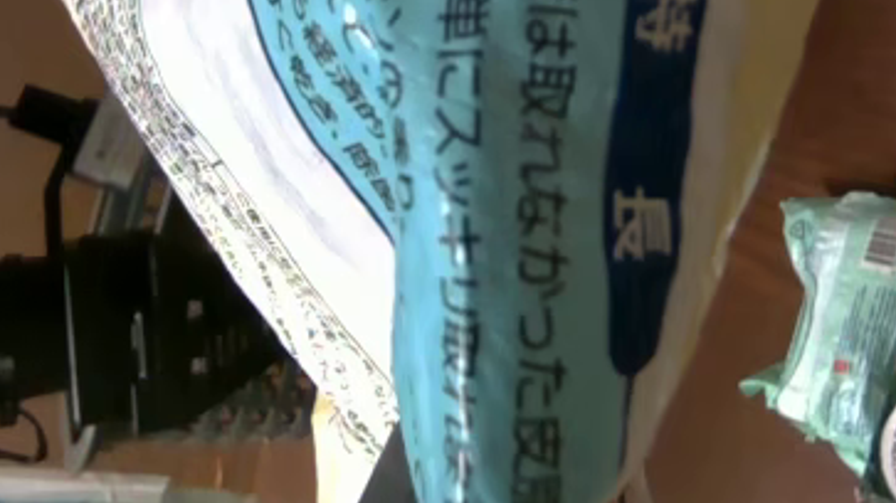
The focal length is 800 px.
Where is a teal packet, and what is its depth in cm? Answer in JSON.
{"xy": [862, 237], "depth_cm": 34.6}
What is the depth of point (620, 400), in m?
0.07
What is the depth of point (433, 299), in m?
0.07
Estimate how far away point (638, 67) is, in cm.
6.6
